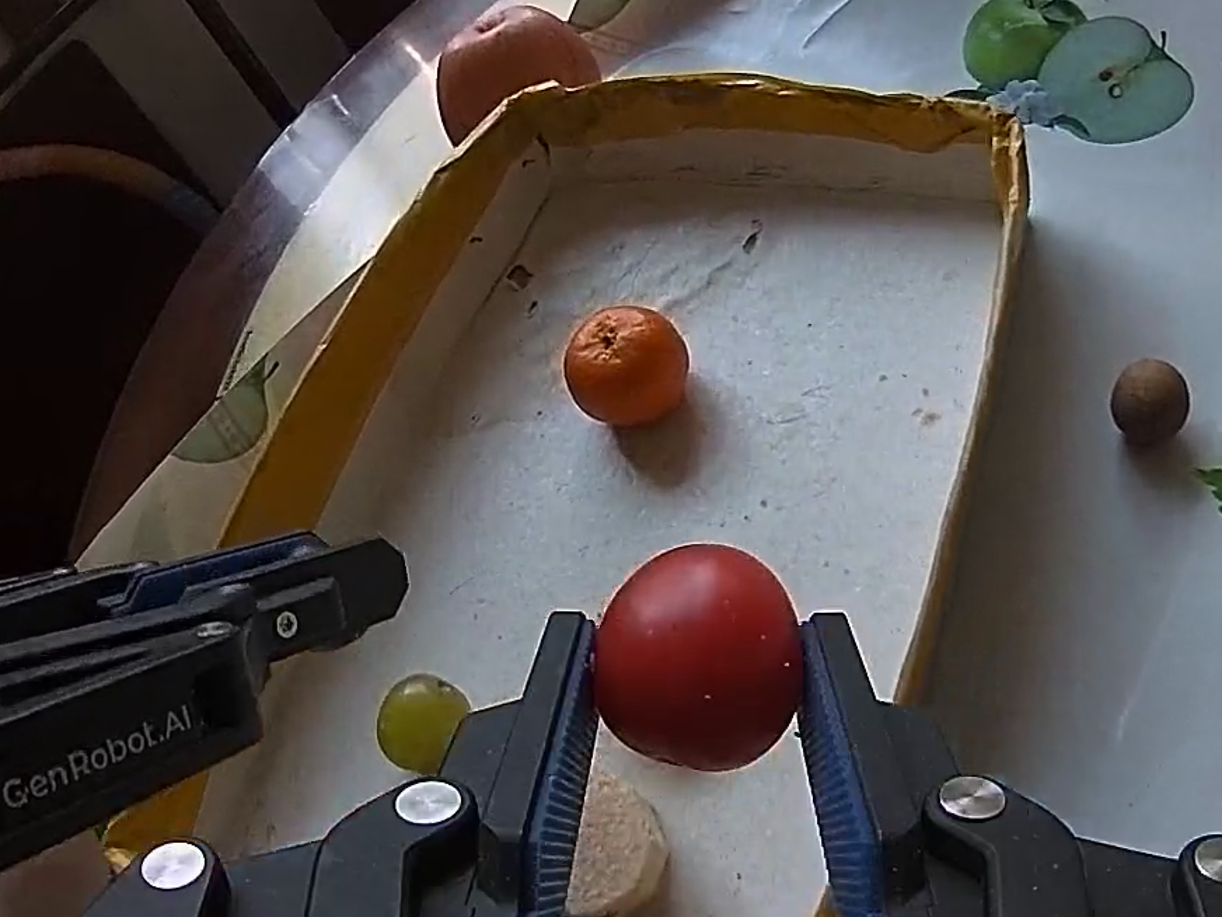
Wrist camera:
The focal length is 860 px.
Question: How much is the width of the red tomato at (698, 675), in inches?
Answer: The red tomato at (698, 675): about 1.1 in.

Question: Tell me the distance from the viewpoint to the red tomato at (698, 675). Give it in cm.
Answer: The red tomato at (698, 675) sits about 10.6 cm away.

